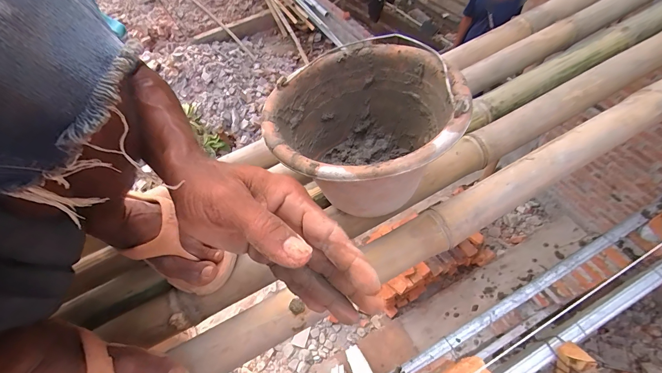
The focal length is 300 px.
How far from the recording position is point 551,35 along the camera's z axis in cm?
62.9

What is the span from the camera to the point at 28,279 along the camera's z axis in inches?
12.26

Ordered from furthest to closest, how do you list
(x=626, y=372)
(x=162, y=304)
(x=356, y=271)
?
(x=626, y=372)
(x=162, y=304)
(x=356, y=271)

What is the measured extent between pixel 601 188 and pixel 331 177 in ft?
8.399

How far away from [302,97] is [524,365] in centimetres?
74.2

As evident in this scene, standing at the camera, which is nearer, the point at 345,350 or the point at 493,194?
the point at 493,194

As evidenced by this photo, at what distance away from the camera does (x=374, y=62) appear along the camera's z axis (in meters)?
0.449

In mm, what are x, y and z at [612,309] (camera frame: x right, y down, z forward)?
(652, 286, 697)

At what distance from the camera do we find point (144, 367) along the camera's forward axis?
346 millimetres

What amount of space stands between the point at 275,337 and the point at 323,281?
0.219 meters

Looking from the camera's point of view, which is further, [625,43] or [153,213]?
[625,43]

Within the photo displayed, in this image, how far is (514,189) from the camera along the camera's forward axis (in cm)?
45.7

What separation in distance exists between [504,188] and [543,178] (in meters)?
0.063

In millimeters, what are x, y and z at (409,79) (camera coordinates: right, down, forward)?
(111, -153, 428)

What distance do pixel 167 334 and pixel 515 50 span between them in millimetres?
805

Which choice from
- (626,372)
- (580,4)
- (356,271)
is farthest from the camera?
(626,372)

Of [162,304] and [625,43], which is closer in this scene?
[162,304]

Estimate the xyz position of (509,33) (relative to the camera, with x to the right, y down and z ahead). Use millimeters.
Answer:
(385, -330, 649)

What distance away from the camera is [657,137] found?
163.9 centimetres

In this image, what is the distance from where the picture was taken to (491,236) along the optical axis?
2.508 m

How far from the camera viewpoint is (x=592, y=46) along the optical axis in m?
0.603

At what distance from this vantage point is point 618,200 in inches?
79.96

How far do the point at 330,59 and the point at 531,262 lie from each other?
8.030 feet
